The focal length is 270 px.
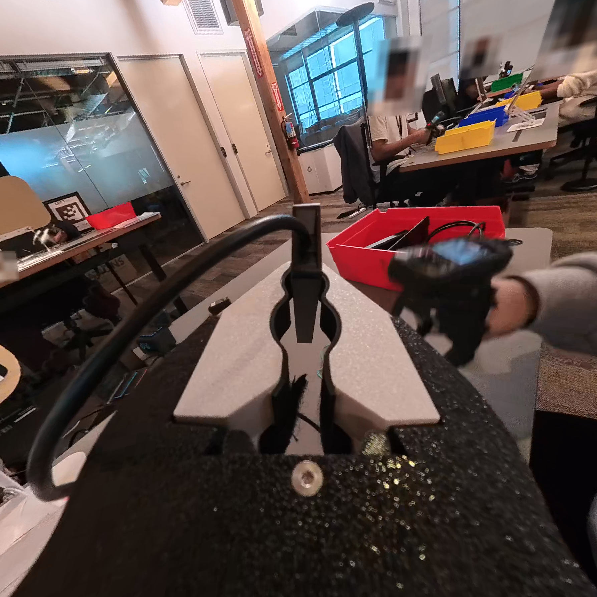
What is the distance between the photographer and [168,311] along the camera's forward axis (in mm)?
2515

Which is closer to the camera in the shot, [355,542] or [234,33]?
[355,542]

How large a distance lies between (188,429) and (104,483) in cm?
1.6

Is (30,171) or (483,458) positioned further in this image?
(30,171)

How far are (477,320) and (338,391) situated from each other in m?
0.23

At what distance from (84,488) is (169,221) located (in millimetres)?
4437

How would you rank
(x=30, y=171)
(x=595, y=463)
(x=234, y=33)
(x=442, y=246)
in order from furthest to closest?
(x=234, y=33) > (x=30, y=171) > (x=595, y=463) > (x=442, y=246)

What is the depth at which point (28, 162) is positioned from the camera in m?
2.82

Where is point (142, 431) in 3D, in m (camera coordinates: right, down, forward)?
(-0.035, 0.030, 0.062)

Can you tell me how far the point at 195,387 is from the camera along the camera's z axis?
0.07m

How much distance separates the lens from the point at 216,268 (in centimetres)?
317.5

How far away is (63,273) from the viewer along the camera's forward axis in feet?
4.62

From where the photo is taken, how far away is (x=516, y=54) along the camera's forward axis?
4.51m

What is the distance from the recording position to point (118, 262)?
3.62 m

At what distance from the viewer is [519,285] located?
266 millimetres

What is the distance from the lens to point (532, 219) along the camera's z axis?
1974 millimetres

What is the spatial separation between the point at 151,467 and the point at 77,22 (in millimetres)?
4726

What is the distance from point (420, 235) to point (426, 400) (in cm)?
61.9

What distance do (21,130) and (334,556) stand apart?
14.043ft

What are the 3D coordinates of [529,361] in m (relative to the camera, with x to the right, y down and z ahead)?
(0.302, 0.081, 0.344)

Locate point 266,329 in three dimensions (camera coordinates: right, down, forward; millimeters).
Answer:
(-10, 10, 90)

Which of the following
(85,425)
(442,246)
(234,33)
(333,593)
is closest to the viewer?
(333,593)

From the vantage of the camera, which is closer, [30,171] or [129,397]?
[129,397]
